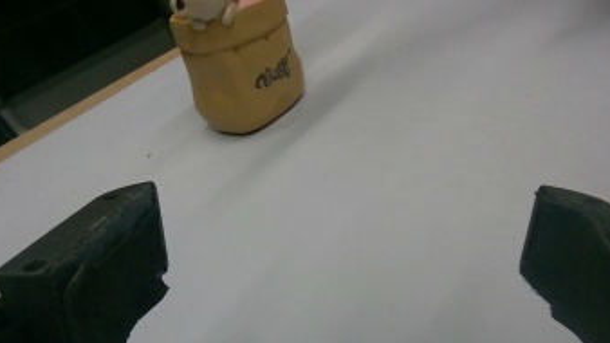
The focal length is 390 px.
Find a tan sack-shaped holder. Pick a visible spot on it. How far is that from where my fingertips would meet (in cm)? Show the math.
Where the fingertips would meet: at (350, 223), depth ~ 11.2 cm
Tan sack-shaped holder: at (240, 56), depth ~ 24.7 cm
Ahead = object depth - fingertip depth = 24.7 - 11.2 = 13.5 cm
Right of the fingertips ~ -5.7 cm
Down from the fingertips ~ -10.3 cm
Straight-line distance = sqrt(ahead**2 + right**2 + down**2) = sqrt(13.5**2 + (-5.7)**2 + (-10.3)**2) = 17.9 cm
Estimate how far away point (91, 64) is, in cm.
151.8
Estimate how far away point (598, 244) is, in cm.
6.8
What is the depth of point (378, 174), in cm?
22.1
